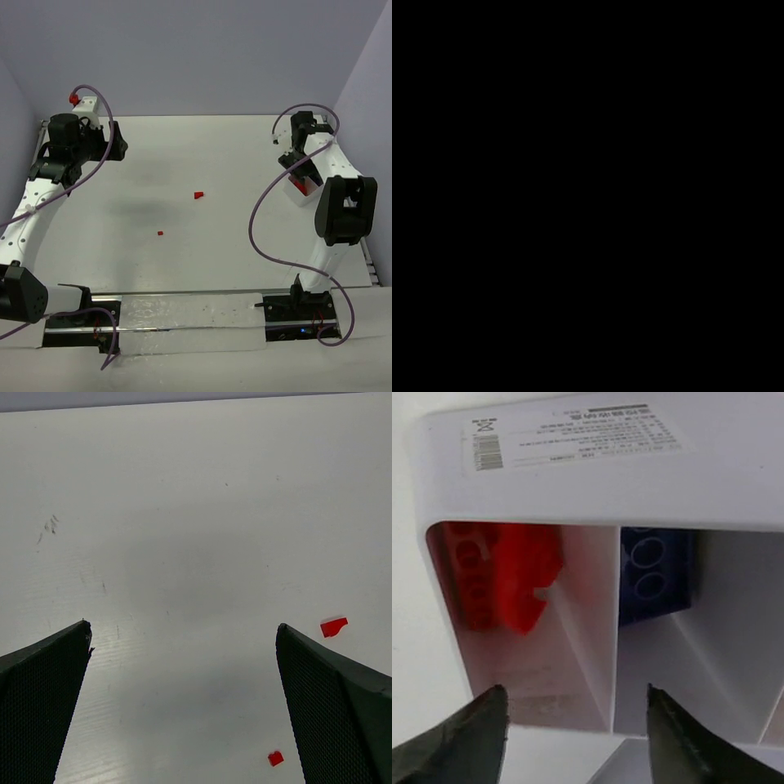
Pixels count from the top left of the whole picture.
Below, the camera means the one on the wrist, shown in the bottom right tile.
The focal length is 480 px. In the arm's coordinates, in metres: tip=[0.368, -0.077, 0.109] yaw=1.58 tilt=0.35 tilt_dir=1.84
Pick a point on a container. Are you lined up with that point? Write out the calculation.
Container: pixel (558, 435)
Where the gripper would land: (534, 596)
Offset right in the image ≈ 0.016 m
Offset up in the image ≈ 0.057 m
Image right, in the arm's axes = (cos(yaw), sin(yaw)) = (cos(1.58), sin(1.58)) = (-0.009, 1.000)
Image up, in the arm's axes = (-sin(yaw), cos(yaw)) = (-1.000, -0.009)
Move = offset right × image right + offset up × image up = 0.016 × (-0.009, 1.000) + 0.057 × (-1.000, -0.009) = (-0.057, 0.015) m
Target = tip + move = (0.368, -0.077) + (-0.057, 0.015) = (0.311, -0.062) m
Distance to move = √((-0.057)² + 0.015²) = 0.059 m
Lined up (within 0.02 m)? 0.059 ≥ 0.02, so no
